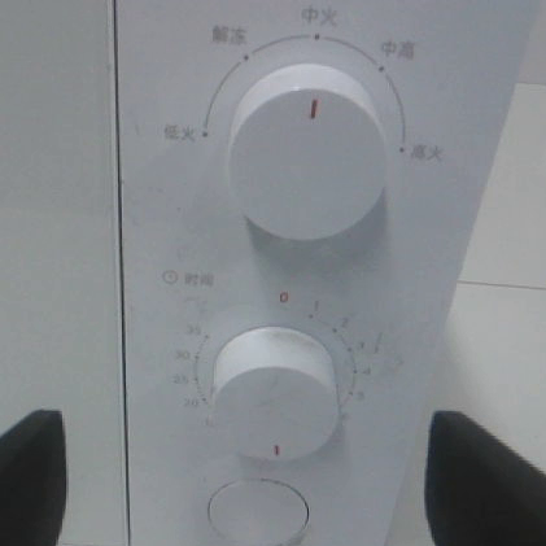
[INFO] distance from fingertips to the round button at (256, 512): 4.7 inches
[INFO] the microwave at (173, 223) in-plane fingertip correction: Left by 0.8 inches, up by 1.0 inches
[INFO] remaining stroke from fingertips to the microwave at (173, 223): 2.6 inches
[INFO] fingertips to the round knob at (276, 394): 2.4 inches
